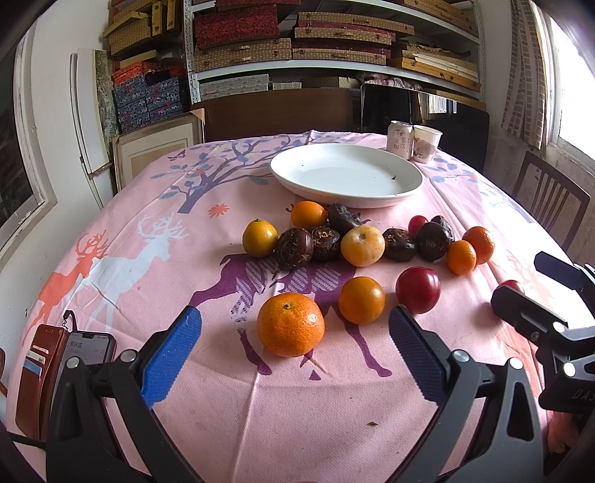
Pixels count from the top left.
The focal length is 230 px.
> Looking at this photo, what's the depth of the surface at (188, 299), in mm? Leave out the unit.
197
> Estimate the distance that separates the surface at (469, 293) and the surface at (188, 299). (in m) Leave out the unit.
0.279
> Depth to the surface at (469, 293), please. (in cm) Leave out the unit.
17.9
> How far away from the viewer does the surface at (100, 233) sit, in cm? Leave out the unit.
27.5
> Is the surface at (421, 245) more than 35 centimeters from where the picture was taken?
no
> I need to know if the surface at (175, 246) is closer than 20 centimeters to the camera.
no
